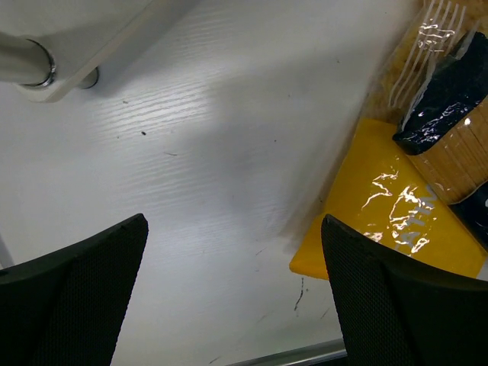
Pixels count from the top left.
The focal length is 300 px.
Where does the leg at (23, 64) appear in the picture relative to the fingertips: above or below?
Above
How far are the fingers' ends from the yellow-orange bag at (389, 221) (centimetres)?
15.4 cm
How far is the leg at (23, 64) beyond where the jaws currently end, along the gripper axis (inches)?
2.6 in
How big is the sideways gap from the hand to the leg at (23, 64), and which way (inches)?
Left by 4.4 in
